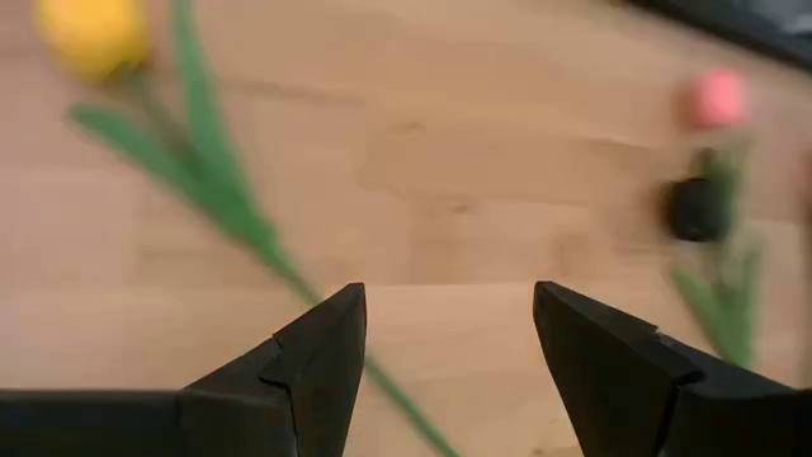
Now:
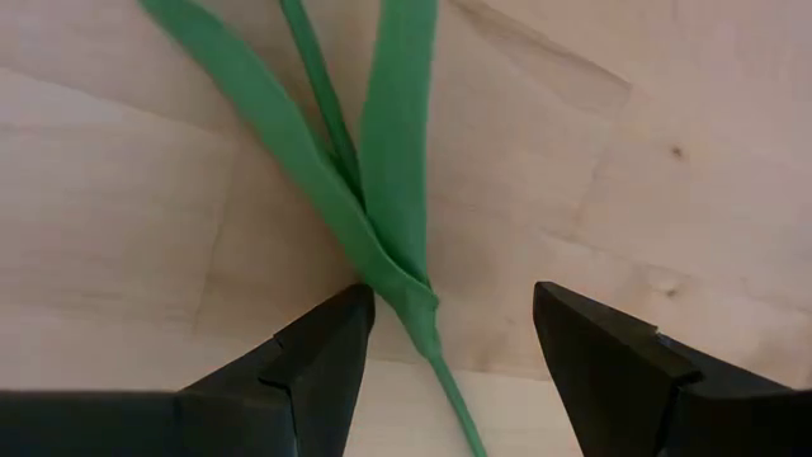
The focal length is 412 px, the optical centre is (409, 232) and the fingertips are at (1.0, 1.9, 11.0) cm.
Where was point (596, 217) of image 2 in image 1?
[372, 173]
